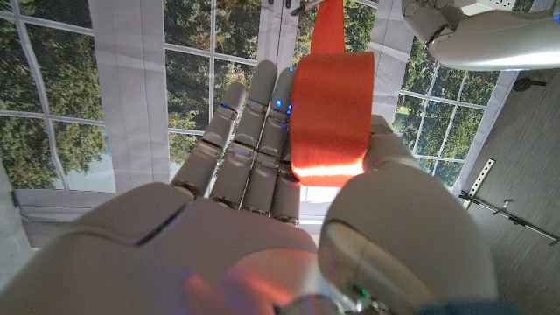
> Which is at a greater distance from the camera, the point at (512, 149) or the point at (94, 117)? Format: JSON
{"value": "point at (512, 149)"}
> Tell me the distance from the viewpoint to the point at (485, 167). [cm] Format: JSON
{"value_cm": 155.6}
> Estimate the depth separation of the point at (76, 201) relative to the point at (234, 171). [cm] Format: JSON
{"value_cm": 47.9}
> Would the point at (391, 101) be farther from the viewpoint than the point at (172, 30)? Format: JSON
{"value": true}
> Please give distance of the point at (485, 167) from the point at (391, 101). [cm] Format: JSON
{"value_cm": 155.1}
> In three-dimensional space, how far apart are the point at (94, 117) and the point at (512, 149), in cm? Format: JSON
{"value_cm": 237.5}
